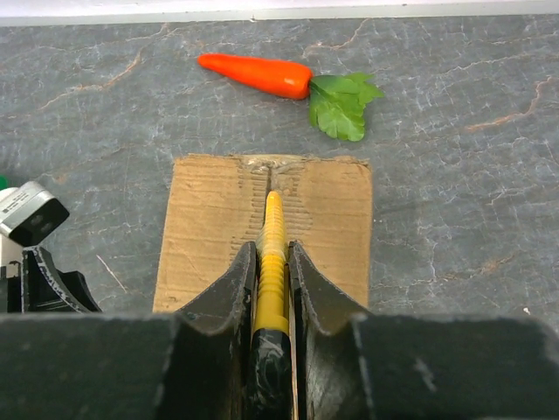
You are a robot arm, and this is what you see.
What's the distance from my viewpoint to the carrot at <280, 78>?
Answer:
around 43.5 centimetres
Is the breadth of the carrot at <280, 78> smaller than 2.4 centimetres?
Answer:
no
